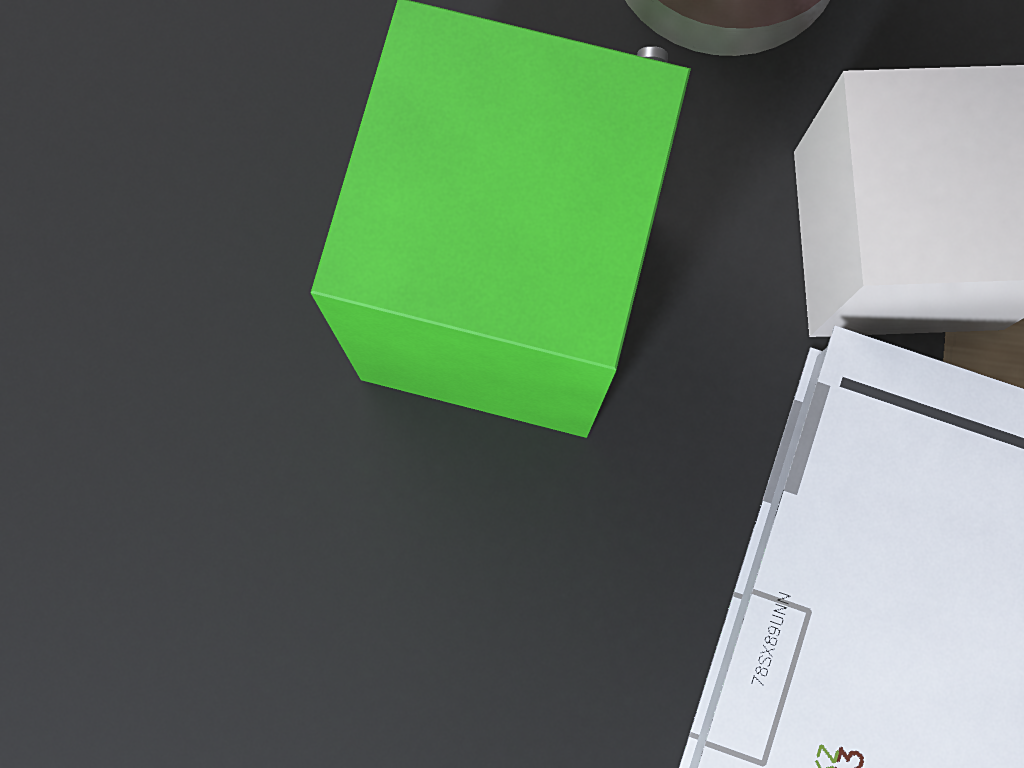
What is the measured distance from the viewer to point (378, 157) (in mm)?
229

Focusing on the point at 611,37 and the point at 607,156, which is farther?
the point at 611,37

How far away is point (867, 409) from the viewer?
27.9 cm

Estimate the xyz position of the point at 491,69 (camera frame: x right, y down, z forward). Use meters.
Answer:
(-0.004, -0.057, 0.232)

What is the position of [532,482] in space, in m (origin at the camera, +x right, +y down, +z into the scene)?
(0.005, 0.023, 0.299)

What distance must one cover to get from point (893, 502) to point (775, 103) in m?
0.105

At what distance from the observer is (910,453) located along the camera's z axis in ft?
0.910

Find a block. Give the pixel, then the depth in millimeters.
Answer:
(915, 202), 264 millimeters

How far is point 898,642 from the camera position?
0.270 meters

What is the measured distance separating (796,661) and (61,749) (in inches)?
6.46

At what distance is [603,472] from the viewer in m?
0.300

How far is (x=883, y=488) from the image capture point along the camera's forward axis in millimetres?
276

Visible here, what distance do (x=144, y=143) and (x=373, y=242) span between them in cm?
11.6

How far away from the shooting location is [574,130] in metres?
0.230

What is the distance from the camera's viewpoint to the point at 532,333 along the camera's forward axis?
0.223m

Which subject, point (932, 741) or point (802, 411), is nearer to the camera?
point (932, 741)

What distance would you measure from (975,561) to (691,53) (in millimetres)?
140

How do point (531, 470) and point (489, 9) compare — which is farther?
point (489, 9)
